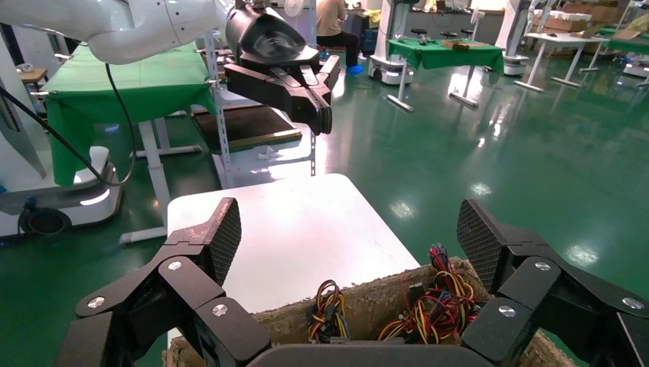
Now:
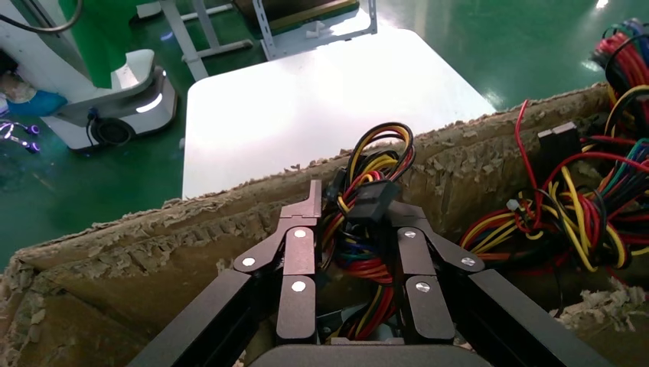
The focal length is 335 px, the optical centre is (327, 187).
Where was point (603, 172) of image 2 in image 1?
[434, 303]
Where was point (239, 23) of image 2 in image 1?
[189, 129]
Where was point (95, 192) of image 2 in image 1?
[9, 286]
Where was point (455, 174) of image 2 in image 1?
[377, 302]
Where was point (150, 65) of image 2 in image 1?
[104, 162]
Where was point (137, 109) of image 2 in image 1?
[81, 202]
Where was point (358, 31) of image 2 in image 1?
[300, 158]
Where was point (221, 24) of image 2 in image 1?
[172, 127]
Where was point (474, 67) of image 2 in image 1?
[389, 191]
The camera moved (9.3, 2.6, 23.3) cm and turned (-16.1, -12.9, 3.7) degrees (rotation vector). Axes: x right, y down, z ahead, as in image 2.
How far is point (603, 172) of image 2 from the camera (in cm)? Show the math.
Same point in image 1: (434, 303)
Lens distortion: small
Without the rotation = (434, 303) rotated by (16.1, 12.9, -3.7) degrees = (521, 201)
Parallax in x = 521 - 603 = -82 px
Pixels from centre = 521 - 327 = 194 px
Depth = (focal length * move right - pixels from centre * move ahead) / parallax = (335 * 9.3 - 194 * 23.3) / (-82) = (3115.5 - 4520.2) / (-82) = -1404.7 / (-82) = 17.1 cm
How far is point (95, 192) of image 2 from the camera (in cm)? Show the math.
Same point in image 1: (9, 286)
Lens distortion: small
Without the rotation = (9, 286) rotated by (16.1, 12.9, -3.7) degrees = (141, 196)
Parallax in x = 141 - 95 = 46 px
Pixels from centre = 141 - 327 = -186 px
Depth = (focal length * move right - pixels from centre * move ahead) / parallax = (335 * 9.3 - (-186) * 23.3) / 46 = (3115.5 - (-4333.8)) / 46 = 7449.3 / 46 = 161.9 cm
